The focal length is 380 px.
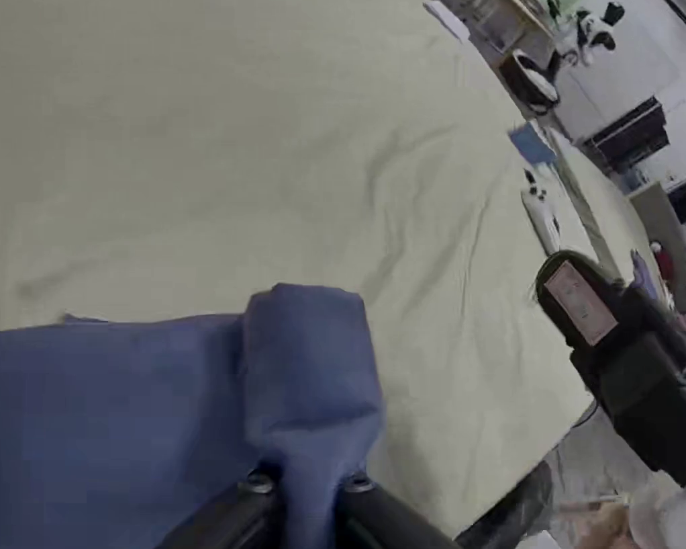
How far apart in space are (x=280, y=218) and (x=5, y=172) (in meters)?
0.189

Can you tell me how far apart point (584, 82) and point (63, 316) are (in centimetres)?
517.1

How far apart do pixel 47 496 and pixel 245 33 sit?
0.426 m

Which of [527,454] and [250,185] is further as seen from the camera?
[527,454]

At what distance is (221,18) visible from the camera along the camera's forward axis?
0.337 meters

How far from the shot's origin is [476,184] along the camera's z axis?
490 millimetres

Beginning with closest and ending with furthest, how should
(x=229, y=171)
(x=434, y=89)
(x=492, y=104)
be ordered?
(x=229, y=171), (x=434, y=89), (x=492, y=104)

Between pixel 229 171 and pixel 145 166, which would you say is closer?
pixel 145 166

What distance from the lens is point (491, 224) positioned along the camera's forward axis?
46.8cm

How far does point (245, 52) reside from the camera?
0.332m

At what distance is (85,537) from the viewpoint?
116 mm

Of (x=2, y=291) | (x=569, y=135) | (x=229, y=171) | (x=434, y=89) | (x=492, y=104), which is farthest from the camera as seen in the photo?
(x=569, y=135)

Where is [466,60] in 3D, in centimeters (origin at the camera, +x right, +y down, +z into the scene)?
(29.8, -50.0, 78.6)

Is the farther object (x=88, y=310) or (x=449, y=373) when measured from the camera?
(x=449, y=373)

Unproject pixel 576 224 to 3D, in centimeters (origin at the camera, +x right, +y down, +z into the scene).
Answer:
(54.2, -11.9, 78.2)

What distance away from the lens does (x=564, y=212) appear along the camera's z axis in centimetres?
74.2

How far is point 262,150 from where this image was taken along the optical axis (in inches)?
11.35

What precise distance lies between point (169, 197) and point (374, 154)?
221 millimetres

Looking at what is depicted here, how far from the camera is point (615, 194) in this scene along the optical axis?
2194 mm

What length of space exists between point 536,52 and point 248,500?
469.4 cm

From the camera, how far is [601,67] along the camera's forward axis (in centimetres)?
345.2

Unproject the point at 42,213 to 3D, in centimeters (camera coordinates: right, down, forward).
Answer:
(-16.8, -3.7, 17.0)

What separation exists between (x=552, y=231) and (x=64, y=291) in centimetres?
63.6
